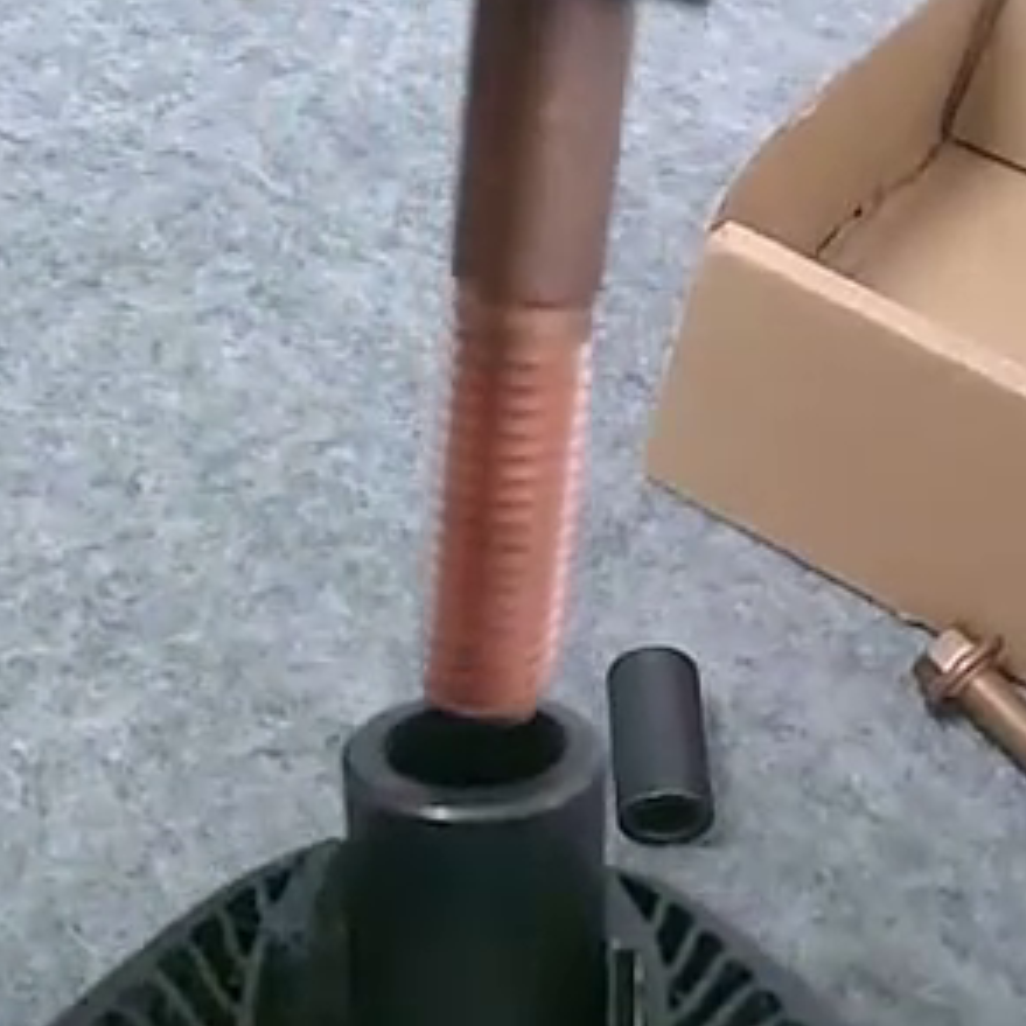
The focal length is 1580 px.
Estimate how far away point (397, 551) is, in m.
0.326
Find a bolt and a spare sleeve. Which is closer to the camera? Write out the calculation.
Bolt: pixel (509, 474), depth ≈ 10.8 cm
Spare sleeve: pixel (667, 744), depth ≈ 28.6 cm
Depths: 10.8 < 28.6
Answer: bolt
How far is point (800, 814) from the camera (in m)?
0.302
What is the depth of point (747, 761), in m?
0.308
